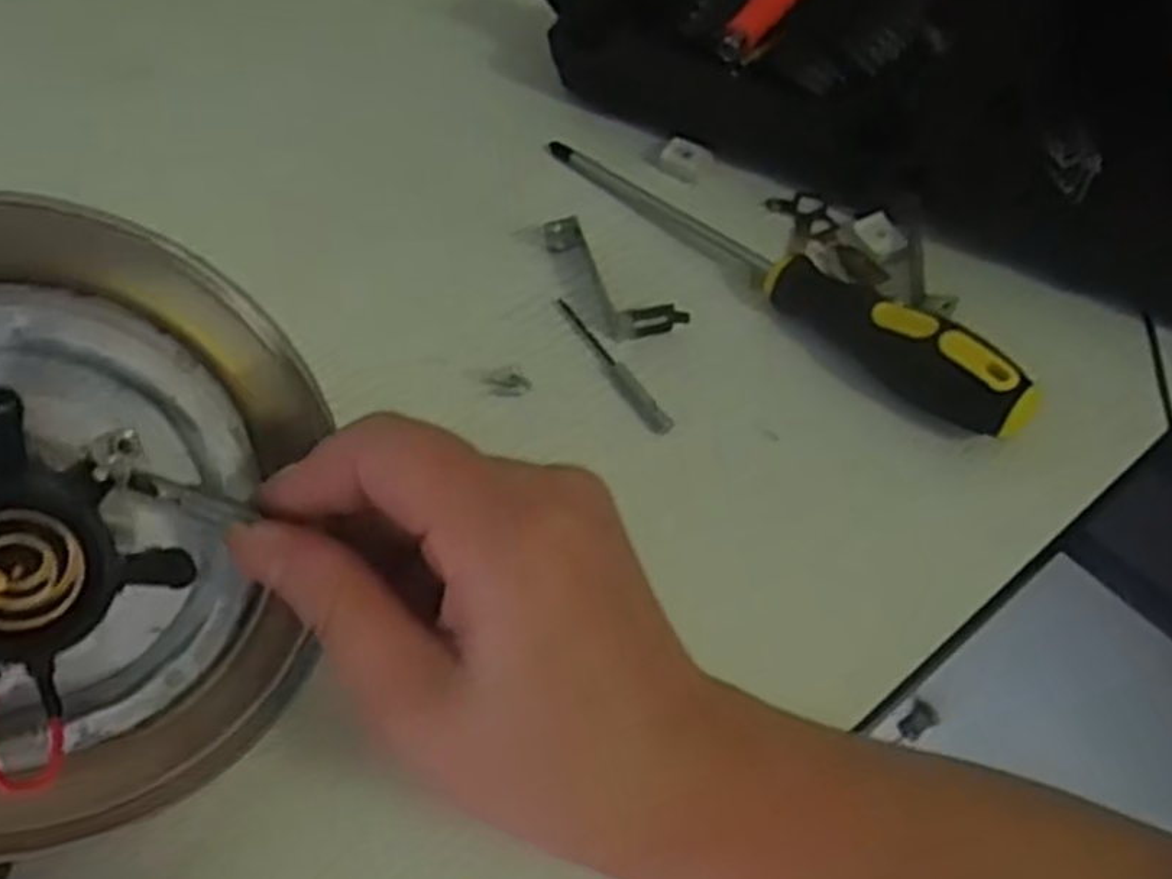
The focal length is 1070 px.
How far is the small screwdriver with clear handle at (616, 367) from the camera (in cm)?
39.8
